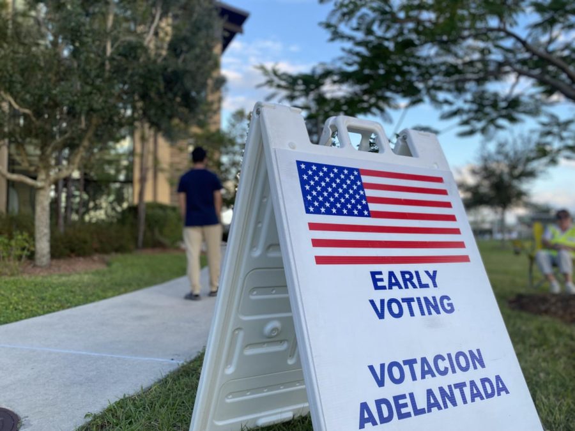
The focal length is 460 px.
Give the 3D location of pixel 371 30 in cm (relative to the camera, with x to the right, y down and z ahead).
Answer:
(105, -231, 573)

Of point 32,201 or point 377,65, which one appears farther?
point 32,201

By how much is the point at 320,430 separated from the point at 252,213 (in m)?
0.92

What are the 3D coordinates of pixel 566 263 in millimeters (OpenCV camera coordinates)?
(4503, 774, 7410)

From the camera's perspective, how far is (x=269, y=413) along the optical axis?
7.82 ft

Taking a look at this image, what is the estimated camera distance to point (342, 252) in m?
1.89

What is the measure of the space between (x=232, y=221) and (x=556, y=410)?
242 centimetres

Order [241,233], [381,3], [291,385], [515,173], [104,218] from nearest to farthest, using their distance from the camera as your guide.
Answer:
1. [241,233]
2. [291,385]
3. [381,3]
4. [104,218]
5. [515,173]

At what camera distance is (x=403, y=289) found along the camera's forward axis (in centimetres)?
201

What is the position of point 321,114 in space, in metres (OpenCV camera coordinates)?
(0.43, -1.31, 5.94)

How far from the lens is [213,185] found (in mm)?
5590

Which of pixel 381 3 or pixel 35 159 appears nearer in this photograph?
pixel 381 3

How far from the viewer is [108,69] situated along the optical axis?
284 inches

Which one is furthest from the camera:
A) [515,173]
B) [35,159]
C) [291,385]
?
[515,173]

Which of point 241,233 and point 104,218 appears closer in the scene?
point 241,233

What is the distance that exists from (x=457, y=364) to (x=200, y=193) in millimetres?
4104

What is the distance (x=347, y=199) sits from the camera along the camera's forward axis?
203 cm

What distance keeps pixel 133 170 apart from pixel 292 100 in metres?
8.95

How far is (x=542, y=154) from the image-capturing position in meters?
7.05

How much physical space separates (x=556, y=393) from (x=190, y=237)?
13.2 ft

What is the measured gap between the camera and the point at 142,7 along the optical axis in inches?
314

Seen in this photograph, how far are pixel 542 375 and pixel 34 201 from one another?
10.9 m

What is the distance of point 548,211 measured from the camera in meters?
36.1
